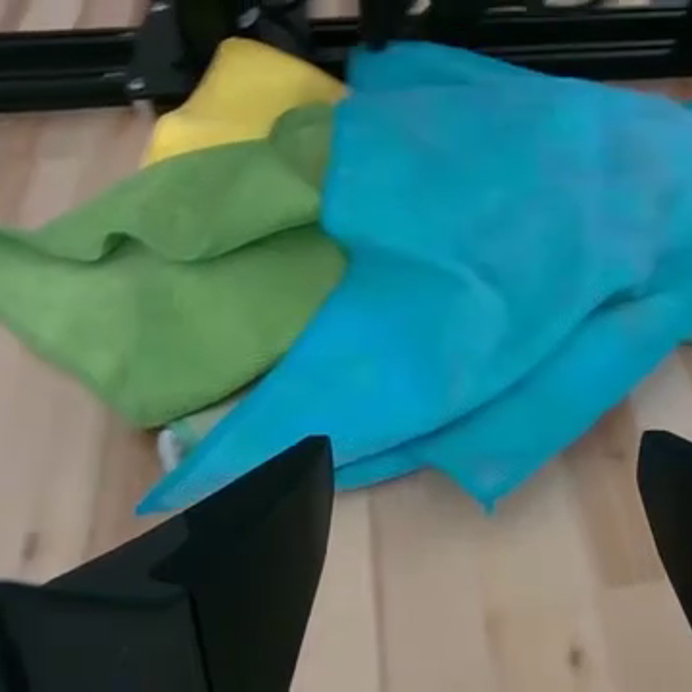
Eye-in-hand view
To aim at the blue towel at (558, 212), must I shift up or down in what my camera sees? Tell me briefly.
Up, toward the blue towel at (558, 212).
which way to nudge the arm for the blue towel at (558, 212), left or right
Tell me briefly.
Going by the photo, right.
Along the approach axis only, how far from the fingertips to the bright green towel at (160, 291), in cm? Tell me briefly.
About 20.2 cm along the axis.
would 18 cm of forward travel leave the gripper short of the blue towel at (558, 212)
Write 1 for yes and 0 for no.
1
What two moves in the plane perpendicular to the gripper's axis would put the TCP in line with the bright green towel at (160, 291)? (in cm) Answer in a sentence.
Move the gripper 14.1 cm left and 2.1 cm down.
